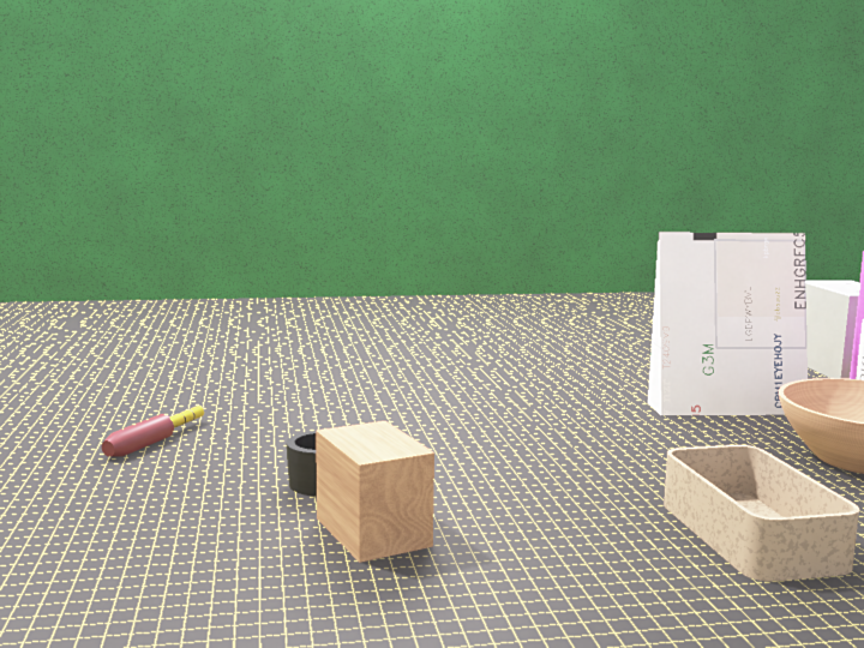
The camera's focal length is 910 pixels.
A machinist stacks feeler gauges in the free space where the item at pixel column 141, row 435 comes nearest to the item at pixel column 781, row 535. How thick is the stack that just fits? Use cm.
25.0 cm
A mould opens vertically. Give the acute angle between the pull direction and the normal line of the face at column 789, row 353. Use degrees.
76°
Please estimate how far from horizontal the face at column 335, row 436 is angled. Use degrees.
1°
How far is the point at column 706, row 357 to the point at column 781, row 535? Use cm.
21.9 cm
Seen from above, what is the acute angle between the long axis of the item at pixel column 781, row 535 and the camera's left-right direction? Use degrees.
78°
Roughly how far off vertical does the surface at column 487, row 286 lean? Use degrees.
0°
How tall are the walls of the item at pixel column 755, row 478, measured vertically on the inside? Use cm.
2.2 cm
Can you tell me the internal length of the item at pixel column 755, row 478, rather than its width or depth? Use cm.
7.5 cm
